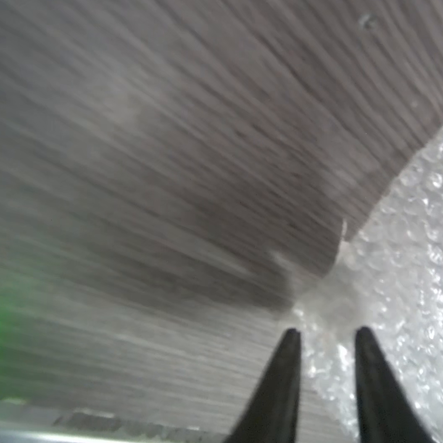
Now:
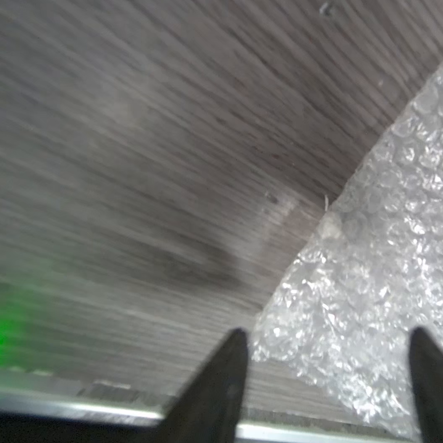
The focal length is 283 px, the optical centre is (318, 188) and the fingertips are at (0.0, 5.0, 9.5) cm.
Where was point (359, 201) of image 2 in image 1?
[384, 230]
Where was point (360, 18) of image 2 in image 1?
[401, 34]
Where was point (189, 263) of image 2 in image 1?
[191, 286]
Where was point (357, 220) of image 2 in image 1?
[381, 251]
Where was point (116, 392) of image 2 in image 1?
[97, 421]
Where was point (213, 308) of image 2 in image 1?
[213, 334]
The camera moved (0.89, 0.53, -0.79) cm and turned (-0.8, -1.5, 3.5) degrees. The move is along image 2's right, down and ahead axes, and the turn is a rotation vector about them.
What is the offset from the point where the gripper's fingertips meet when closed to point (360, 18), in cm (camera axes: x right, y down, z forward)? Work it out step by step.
Match in image 1: (401, 34)
Lens distortion: small
Corrected for the turn = (401, 34) rotated by (0.8, 1.5, -3.5) degrees = (400, 23)
Disparity in x = 400 − 360 = 40 px
Pixels from centre = 400 − 318 = 82 px
Depth = (focal length × move right − pixels from centre × move ahead) ÷ disparity = (283 × 0.89 − 82 × (-0.79)) ÷ 40 = (251.87 − (-64.78)) ÷ 40 = 316.65 ÷ 40 = 7.9 cm
Right of the camera ≈ 1.2 cm
Down from the camera ≈ -4.4 cm
Offset = (right, down, depth) − fingertips = (1.2, -4.4, 7.9) − (0.0, 5.0, 9.5) = (1.2, -9.4, -1.6) cm
Is that point where the fingertips would close? no
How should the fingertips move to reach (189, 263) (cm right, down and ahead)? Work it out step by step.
Match in image 1: (191, 286)
Lens distortion: small
Corrected for the turn = (191, 286) rotated by (0.8, 1.5, -3.5) degrees = (206, 288)
Disparity in y = 288 − 263 = 25 px
Pixels from centre = 288 − 188 = 100 px
Depth = (focal length × move down − pixels from centre × move ahead) ÷ disparity = (283 × 0.53 − 100 × (-0.79)) ÷ 25 = (149.99 − (-79)) ÷ 25 = 228.99 ÷ 25 = 9.2 cm
Right of the camera = (x − centre x) × depth ÷ focal length = (189 − 318) × 9.2 ÷ 283 = -4.2 cm
Down from the camera = (y − centre y) × depth ÷ focal length = (263 − 188) × 9.2 ÷ 283 = 2.4 cm
Offset = (right, down, depth) − fingertips = (-4.2, 2.4, 9.2) − (0.0, 5.0, 9.5) = (-4.2, -2.6, -0.3) cm
Is that point where the fingertips would close? no
